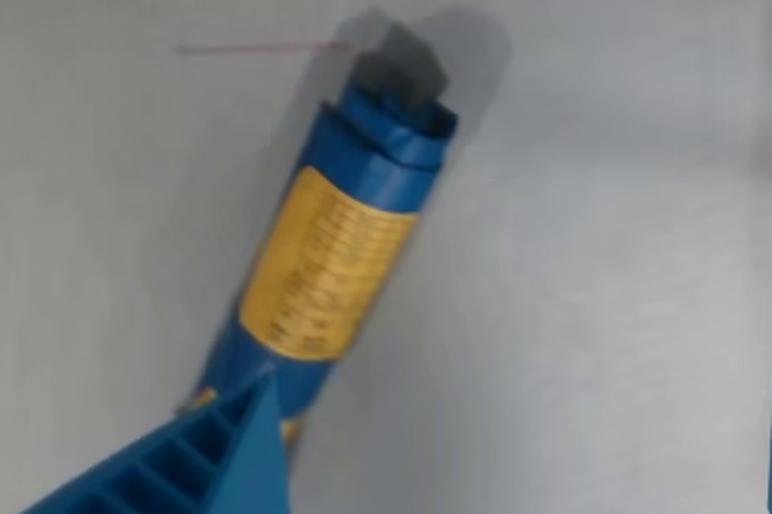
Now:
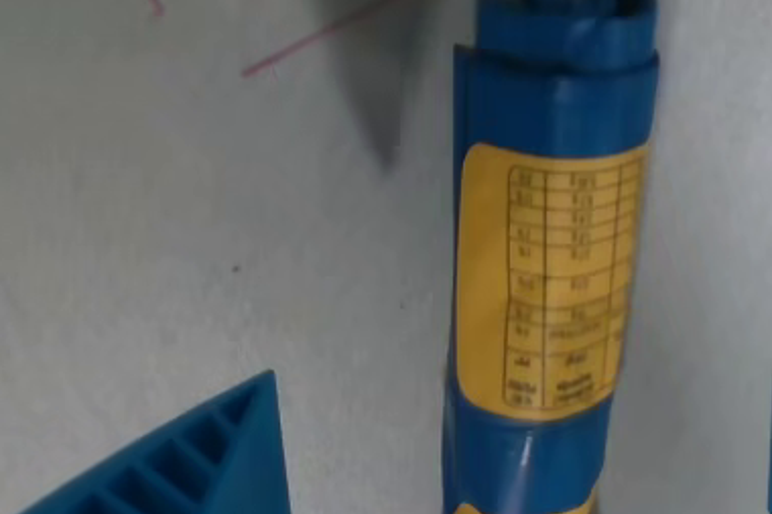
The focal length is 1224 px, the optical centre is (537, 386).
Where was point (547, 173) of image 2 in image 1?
[347, 206]
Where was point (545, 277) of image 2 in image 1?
[321, 267]
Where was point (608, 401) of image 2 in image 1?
[333, 361]
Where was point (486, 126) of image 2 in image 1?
[321, 160]
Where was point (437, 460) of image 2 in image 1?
[204, 356]
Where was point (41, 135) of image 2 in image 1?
[21, 30]
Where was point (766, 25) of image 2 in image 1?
[523, 171]
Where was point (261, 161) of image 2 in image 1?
[165, 111]
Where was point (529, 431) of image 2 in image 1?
[273, 359]
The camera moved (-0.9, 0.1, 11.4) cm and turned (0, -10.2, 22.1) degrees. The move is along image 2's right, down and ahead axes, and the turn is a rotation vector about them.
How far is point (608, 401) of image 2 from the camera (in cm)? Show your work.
In image 1: (333, 361)
Lens distortion: small
Corrected for the turn = (333, 361) rotated by (0, 10.2, -22.1) degrees = (553, 398)
Disparity in x = 553 - 608 = -55 px
Pixels from centre = 553 - 537 = 16 px
Depth = (focal length * move right - pixels from centre * move ahead) / disparity = (1224 * (-0.9) - 16 * 11.4) / (-55) = (-1101.6 - 182.4) / (-55) = -1284 / (-55) = 23.3 cm
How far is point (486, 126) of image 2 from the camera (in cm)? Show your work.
In image 1: (321, 160)
Lens distortion: small
Corrected for the turn = (321, 160) rotated by (0, 10.2, -22.1) degrees = (468, 220)
Disparity in y = 220 - 126 = 94 px
Pixels from centre = 220 - 386 = -166 px
Depth = (focal length * move down - pixels from centre * move ahead) / disparity = (1224 * 0.1 - (-166) * 11.4) / 94 = (122.4 - (-1892.4)) / 94 = 2014.8 / 94 = 21.4 cm
